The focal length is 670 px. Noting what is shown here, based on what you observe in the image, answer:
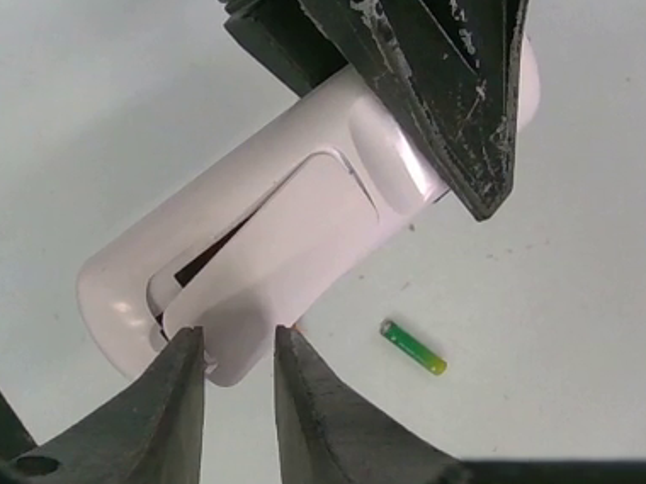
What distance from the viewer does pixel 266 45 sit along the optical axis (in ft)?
0.606

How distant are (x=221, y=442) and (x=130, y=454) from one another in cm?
28.7

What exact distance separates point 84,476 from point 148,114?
1.069 feet

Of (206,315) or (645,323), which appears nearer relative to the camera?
(206,315)

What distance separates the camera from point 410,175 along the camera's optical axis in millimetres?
169

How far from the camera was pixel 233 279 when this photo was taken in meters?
0.152

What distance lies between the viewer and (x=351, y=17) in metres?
0.143

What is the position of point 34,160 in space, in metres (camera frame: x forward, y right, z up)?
(0.341, -0.154, 0.044)

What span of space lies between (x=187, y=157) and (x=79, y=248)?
0.263ft

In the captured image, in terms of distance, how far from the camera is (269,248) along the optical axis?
155 mm

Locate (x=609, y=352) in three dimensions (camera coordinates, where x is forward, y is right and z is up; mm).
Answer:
(452, 184, -72)

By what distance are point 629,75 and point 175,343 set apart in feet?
1.549

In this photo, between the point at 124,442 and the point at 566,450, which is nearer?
the point at 124,442

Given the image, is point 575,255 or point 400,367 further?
point 575,255

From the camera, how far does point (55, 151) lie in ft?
1.136

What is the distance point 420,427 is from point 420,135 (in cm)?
27.0

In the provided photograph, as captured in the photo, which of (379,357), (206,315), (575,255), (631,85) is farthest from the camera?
(631,85)

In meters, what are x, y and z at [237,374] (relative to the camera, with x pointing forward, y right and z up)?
(0.155, -0.020, -0.031)

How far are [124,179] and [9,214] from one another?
0.210 feet

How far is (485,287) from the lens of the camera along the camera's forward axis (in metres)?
0.427

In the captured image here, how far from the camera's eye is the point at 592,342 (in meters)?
0.449

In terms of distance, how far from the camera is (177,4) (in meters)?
0.388

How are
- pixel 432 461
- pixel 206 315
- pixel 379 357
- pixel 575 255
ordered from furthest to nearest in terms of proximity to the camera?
pixel 575 255, pixel 379 357, pixel 206 315, pixel 432 461
